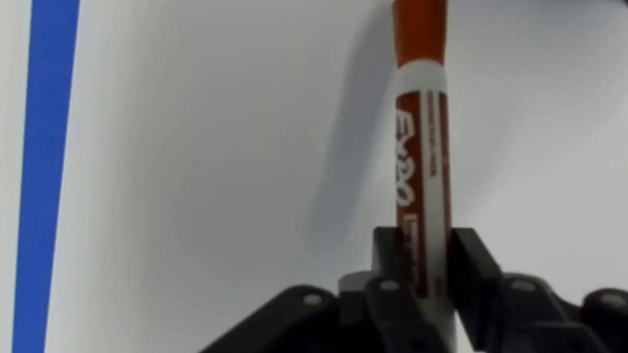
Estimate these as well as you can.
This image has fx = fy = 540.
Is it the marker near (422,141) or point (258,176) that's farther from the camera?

point (258,176)

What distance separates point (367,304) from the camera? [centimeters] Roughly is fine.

12 cm

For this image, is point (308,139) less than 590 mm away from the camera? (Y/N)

Y

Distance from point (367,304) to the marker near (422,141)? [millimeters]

65 mm

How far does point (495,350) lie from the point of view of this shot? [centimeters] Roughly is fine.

13 cm

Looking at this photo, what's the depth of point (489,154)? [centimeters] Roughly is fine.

23 cm

